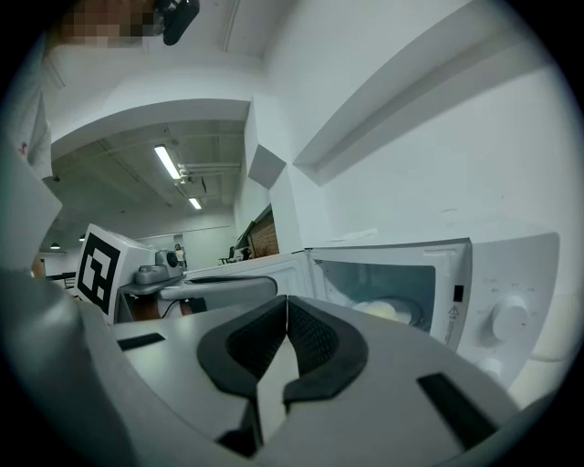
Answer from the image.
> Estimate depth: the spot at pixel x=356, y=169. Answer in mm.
approximately 570 millimeters
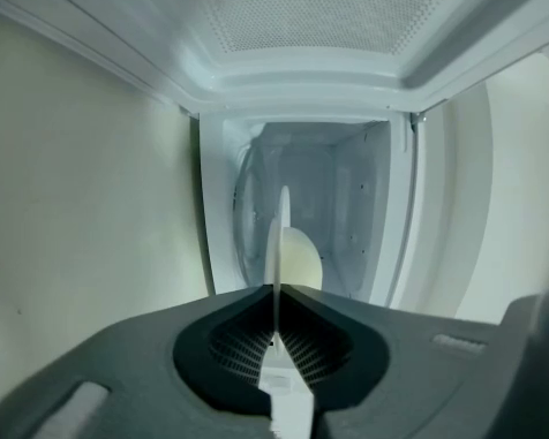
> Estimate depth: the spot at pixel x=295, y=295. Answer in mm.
approximately 96 millimeters
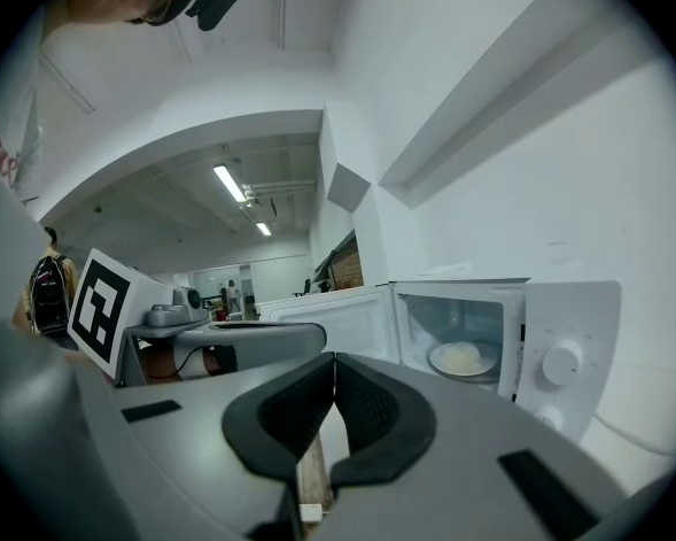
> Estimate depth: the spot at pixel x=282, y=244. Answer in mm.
approximately 4265 millimeters
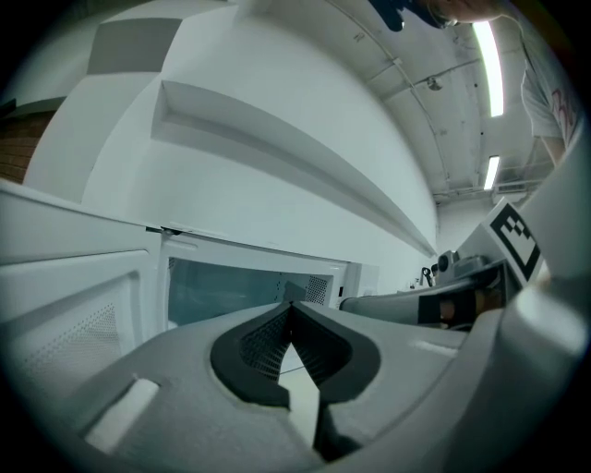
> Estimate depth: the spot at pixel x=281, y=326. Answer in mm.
approximately 90 millimeters
